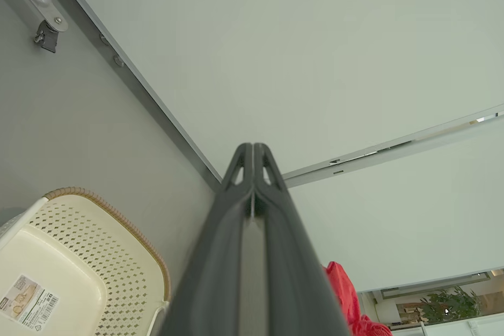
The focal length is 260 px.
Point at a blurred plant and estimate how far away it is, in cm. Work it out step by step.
Position in the image: (448, 304)
Endpoints: (422, 309), (479, 299)
Size in the image = √((479 - 422)² + (309 - 299)²) = 58 px
Real size ≈ 69.8 cm
Distance = focal length · real size / size in the image = 260 · 69.8 / 58 = 312.9 cm
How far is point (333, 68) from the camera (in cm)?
69.9
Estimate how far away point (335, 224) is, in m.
1.092
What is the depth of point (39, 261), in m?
0.430
